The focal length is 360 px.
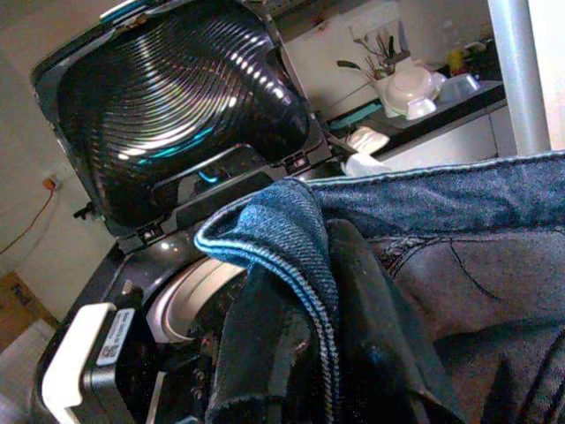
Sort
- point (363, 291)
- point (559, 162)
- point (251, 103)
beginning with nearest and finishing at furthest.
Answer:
point (363, 291)
point (559, 162)
point (251, 103)

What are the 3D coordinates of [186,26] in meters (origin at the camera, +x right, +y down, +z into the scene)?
(-0.166, -0.316, 0.621)

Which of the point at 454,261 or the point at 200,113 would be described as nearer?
the point at 454,261

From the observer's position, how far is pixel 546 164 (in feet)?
0.35

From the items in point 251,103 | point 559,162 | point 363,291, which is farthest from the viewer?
point 251,103

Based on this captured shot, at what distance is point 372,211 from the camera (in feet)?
0.35

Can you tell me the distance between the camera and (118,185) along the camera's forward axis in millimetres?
696

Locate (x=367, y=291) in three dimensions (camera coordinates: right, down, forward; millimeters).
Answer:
(16, 15, 66)

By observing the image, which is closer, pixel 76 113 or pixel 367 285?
pixel 367 285

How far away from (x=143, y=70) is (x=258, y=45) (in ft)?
0.69

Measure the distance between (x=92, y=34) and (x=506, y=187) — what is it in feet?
2.40

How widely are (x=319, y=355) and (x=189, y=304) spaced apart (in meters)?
0.69

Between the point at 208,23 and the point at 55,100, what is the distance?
319 millimetres

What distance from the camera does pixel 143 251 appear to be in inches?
29.70

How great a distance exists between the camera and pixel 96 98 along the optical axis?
65.2cm

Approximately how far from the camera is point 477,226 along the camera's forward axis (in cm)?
10.9

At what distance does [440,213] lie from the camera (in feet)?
0.36

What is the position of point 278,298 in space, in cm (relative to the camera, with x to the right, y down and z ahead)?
(-0.1, 1.5, 6.1)

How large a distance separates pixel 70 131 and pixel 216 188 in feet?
0.97

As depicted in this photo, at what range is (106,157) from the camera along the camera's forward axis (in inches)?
26.71

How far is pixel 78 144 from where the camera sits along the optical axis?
2.230 ft

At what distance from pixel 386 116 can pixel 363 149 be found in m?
0.22

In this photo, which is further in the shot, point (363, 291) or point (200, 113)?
point (200, 113)
